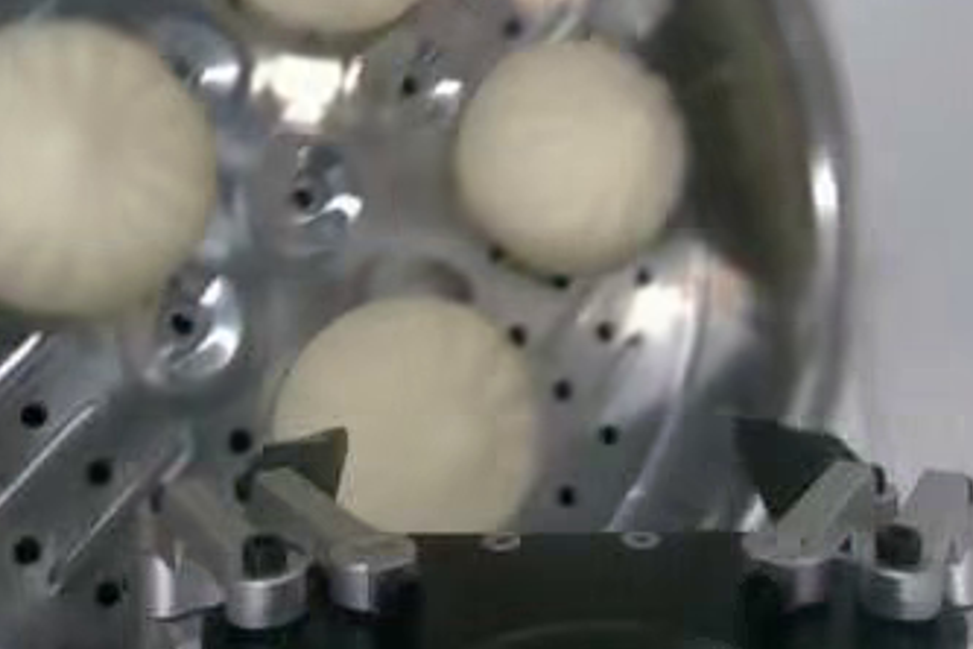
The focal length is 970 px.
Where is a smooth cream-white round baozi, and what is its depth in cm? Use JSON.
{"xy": [59, 159], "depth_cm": 21.3}
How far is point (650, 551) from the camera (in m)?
0.164
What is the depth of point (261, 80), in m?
0.295
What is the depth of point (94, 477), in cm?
25.8
